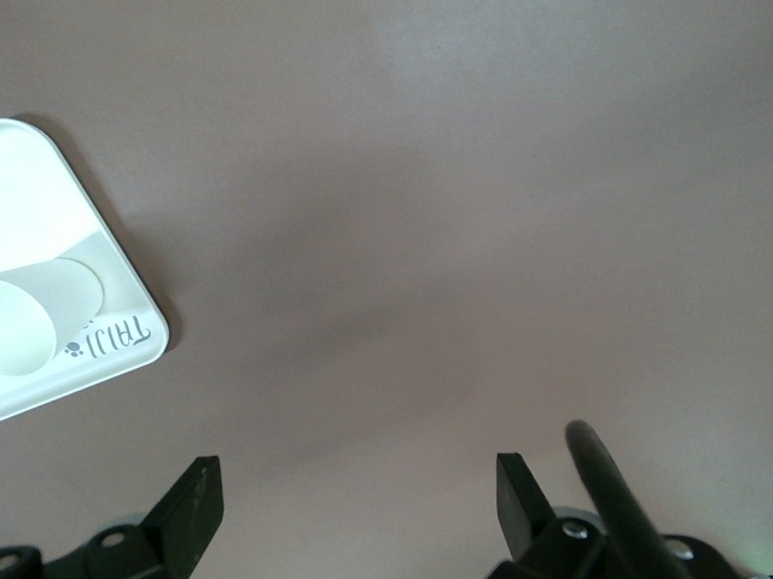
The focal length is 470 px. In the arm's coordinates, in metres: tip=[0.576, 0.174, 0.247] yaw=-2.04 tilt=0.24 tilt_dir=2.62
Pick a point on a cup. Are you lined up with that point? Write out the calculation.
Cup: at (50, 298)
Spot straight below the gripper: (376, 258)
Error right in the picture ≈ -0.231 m
Error up in the picture ≈ -0.004 m
Picture right, in the arm's axes = (cos(yaw), sin(yaw)) = (cos(-2.04), sin(-2.04)) = (-0.452, -0.892)
Picture up, in the arm's axes = (-sin(yaw), cos(yaw)) = (0.892, -0.452)
Move = error right × picture right + error up × picture up = -0.231 × (-0.452, -0.892) + (-0.004) × (0.892, -0.452) = (0.101, 0.208) m
Goal = tip + move = (0.576, 0.174) + (0.101, 0.208) = (0.677, 0.382) m
Length of the move = √(0.101² + 0.208²) = 0.231 m
Lined up (within 0.02 m)? 0.231 ≥ 0.02, so no
